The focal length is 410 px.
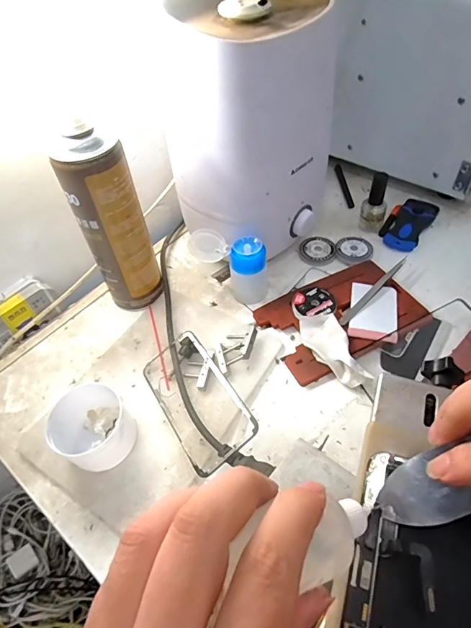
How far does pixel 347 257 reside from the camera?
1.694 ft

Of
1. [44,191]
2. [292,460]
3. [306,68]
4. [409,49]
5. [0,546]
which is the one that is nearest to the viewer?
[292,460]

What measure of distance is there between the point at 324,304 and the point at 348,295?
0.037 m

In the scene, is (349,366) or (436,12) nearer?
(349,366)

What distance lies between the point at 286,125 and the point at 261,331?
21.4 cm

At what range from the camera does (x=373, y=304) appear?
45.9 cm

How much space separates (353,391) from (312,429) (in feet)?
0.191

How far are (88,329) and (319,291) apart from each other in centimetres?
27.4

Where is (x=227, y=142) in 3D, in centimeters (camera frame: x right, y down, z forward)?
(-0.8, -16.4, 38.6)

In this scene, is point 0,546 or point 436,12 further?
point 0,546

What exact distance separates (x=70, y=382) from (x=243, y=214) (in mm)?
262

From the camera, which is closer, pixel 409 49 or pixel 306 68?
pixel 306 68

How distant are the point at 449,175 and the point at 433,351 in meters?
0.253

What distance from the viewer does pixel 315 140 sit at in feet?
1.443

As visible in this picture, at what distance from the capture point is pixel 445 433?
18.8cm

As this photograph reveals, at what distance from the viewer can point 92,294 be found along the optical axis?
1.695ft

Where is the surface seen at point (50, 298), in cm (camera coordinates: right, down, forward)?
(-21.6, -1.8, 47.4)

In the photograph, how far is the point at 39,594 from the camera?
709mm

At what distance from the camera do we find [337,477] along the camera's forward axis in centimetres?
27.5

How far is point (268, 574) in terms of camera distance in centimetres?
12.3

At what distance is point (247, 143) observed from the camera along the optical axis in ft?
1.258

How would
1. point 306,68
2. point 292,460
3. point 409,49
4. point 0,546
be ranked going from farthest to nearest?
point 0,546 > point 409,49 > point 306,68 > point 292,460

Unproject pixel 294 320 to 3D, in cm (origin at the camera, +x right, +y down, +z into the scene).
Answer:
(6.7, 0.7, 45.6)
